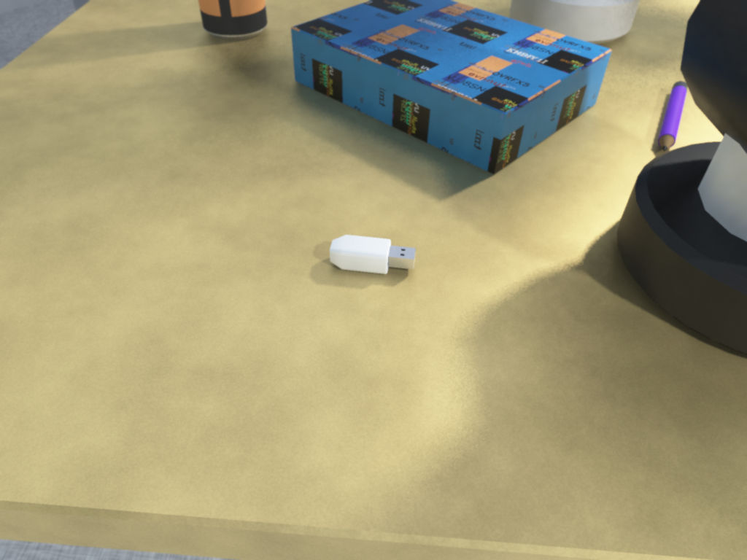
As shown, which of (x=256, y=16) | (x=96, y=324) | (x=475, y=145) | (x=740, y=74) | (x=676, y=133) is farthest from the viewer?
(x=256, y=16)

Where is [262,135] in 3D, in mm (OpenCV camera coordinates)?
(-69, -90, 356)

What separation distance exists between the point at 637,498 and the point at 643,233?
0.12m

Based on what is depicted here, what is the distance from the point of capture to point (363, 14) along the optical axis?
406mm

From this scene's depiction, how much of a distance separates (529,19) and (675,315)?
330 millimetres

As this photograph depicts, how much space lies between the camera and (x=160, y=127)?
1.188 feet

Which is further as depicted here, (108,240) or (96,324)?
(108,240)

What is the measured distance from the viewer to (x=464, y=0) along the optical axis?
0.55 metres

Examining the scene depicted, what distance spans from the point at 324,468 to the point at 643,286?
0.533ft

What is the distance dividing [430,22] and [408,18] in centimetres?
1.7

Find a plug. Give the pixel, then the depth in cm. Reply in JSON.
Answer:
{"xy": [370, 254], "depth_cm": 25.9}

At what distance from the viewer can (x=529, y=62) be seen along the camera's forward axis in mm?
350

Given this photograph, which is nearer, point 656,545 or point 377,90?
point 656,545

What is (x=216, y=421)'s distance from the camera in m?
0.21

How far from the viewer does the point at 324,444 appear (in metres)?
0.20

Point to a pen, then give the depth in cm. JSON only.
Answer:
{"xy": [672, 115], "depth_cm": 36.5}

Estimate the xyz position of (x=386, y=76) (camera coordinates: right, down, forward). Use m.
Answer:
(0.008, -0.124, 0.348)

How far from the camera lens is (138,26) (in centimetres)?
48.4

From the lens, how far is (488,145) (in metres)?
0.32
